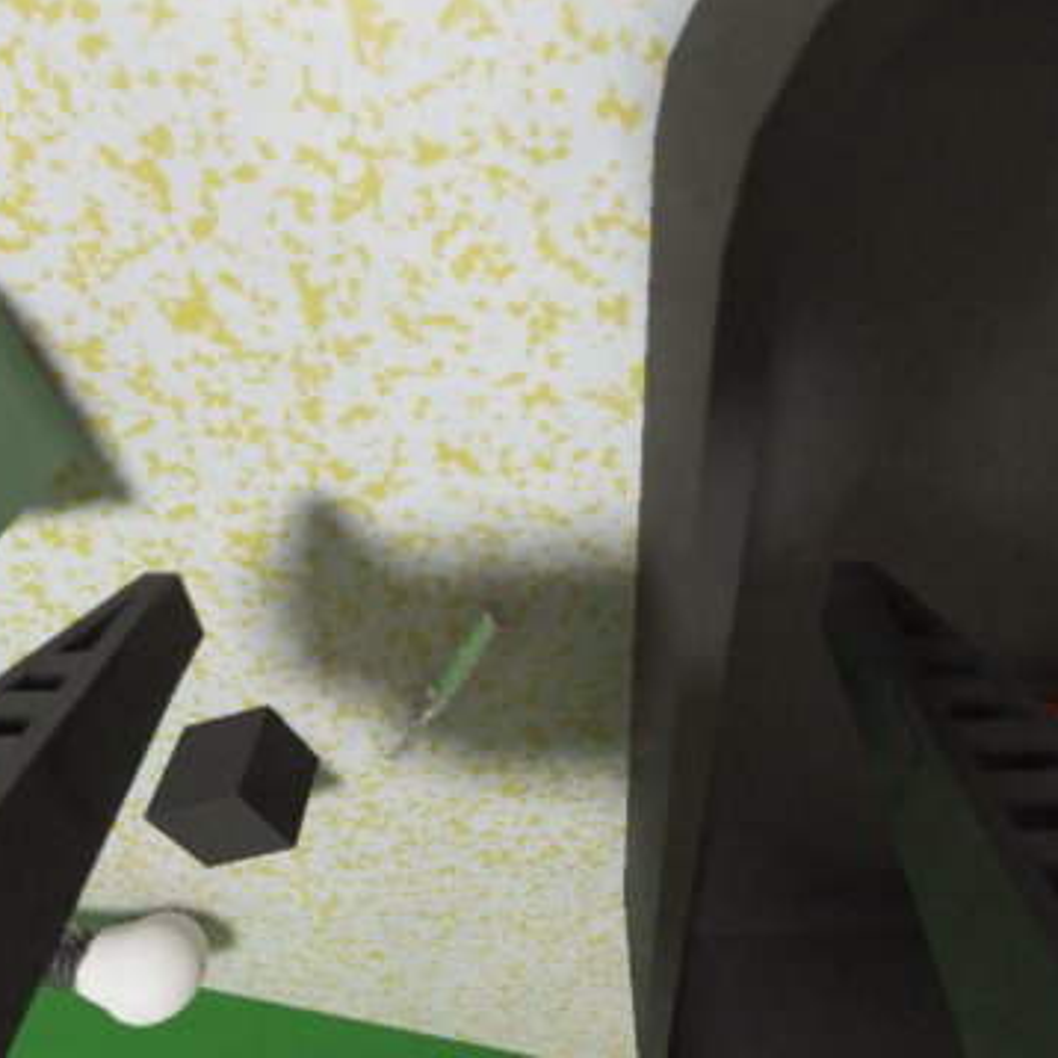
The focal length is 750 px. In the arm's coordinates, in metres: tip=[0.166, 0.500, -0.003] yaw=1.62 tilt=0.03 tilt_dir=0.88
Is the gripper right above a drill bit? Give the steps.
Drill bit: at (450, 678)
Spot straight below the gripper: (517, 444)
Error right in the image ≈ -0.018 m
Error up in the image ≈ -0.060 m
Image right, in the arm's axes = (cos(yaw), sin(yaw)) = (cos(1.62), sin(1.62)) = (-0.049, 0.999)
Image up, in the arm's axes = (-sin(yaw), cos(yaw)) = (-0.999, -0.049)
Move = error right × image right + error up × image up = -0.018 × (-0.049, 0.999) + (-0.060) × (-0.999, -0.049) = (0.061, -0.015) m
New position = tip + move = (0.166, 0.500) + (0.061, -0.015) = (0.227, 0.485) m
Length of the move = √(0.061² + (-0.015)²) = 0.063 m
Lined up (within 0.02 m)? 0.063 ≥ 0.02, so no
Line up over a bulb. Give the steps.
Bulb: at (134, 967)
Spot straight below the gripper: (517, 444)
Error right in the image ≈ -0.123 m
Error up in the image ≈ -0.169 m
Image right, in the arm's axes = (cos(yaw), sin(yaw)) = (cos(1.62), sin(1.62)) = (-0.049, 0.999)
Image up, in the arm's axes = (-sin(yaw), cos(yaw)) = (-0.999, -0.049)
Move = error right × image right + error up × image up = -0.123 × (-0.049, 0.999) + (-0.169) × (-0.999, -0.049) = (0.175, -0.115) m
New position = tip + move = (0.166, 0.500) + (0.175, -0.115) = (0.341, 0.385) m
Length of the move = √(0.175² + (-0.115)²) = 0.209 m
Already lined up (within 0.02 m)? 0.209 ≥ 0.02, so no
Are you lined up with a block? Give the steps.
Block: at (234, 787)
Spot straight below the gripper: (517, 444)
Error right in the image ≈ -0.067 m
Error up in the image ≈ -0.075 m
Image right, in the arm's axes = (cos(yaw), sin(yaw)) = (cos(1.62), sin(1.62)) = (-0.049, 0.999)
Image up, in the arm's axes = (-sin(yaw), cos(yaw)) = (-0.999, -0.049)
Move = error right × image right + error up × image up = -0.067 × (-0.049, 0.999) + (-0.075) × (-0.999, -0.049) = (0.078, -0.063) m
New position = tip + move = (0.166, 0.500) + (0.078, -0.063) = (0.244, 0.437) m
Length of the move = √(0.078² + (-0.063)²) = 0.100 m
Lined up (within 0.02 m)? 0.100 ≥ 0.02, so no
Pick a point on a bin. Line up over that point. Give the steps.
Bin: at (970, 421)
Spot straight below the gripper: (517, 444)
Error right in the image ≈ 0.085 m
Error up in the image ≈ 0.004 m
Image right, in the arm's axes = (cos(yaw), sin(yaw)) = (cos(1.62), sin(1.62)) = (-0.049, 0.999)
Image up, in the arm's axes = (-sin(yaw), cos(yaw)) = (-0.999, -0.049)
Move = error right × image right + error up × image up = 0.085 × (-0.049, 0.999) + 0.004 × (-0.999, -0.049) = (-0.008, 0.085) m
New position = tip + move = (0.166, 0.500) + (-0.008, 0.085) = (0.158, 0.585) m
Length of the move = √((-0.008)² + 0.085²) = 0.085 m
Already lined up (within 0.02 m)? 0.085 ≥ 0.02, so no
